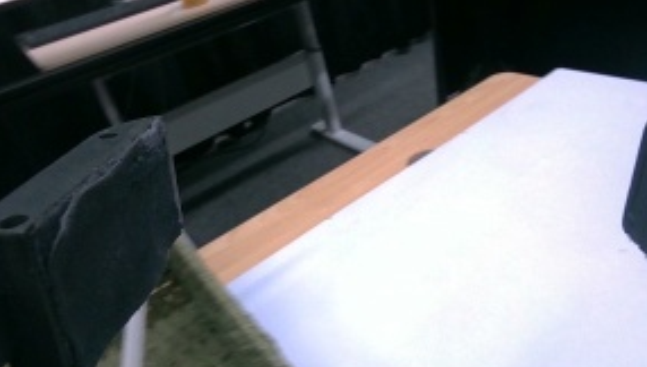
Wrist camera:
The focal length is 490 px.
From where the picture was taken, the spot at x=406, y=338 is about 35 centimetres away.
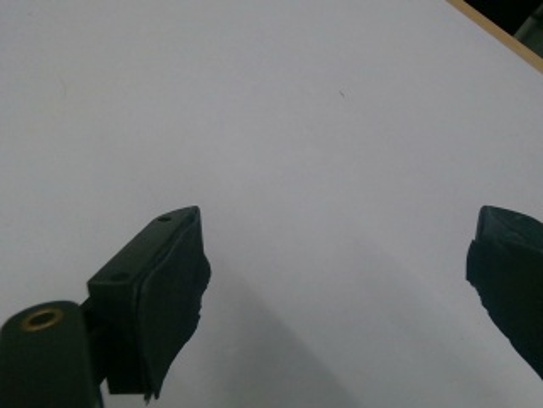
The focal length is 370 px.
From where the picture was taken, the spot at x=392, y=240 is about 17 centimetres away.
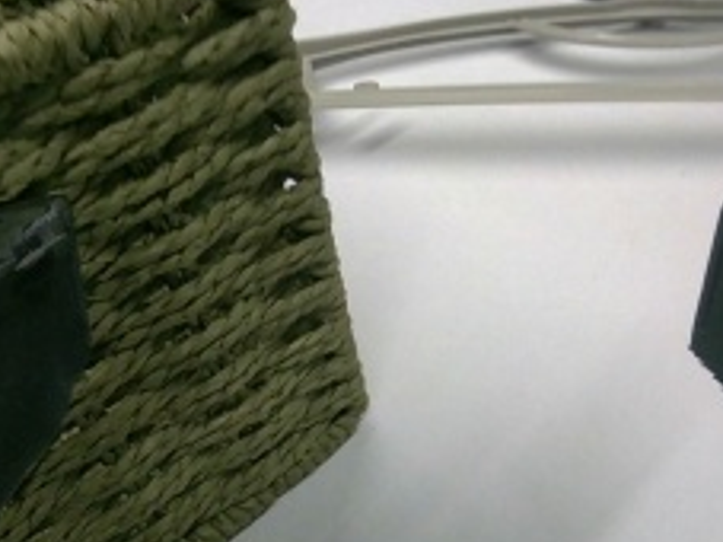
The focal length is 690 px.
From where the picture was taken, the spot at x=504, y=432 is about 17 centimetres away.
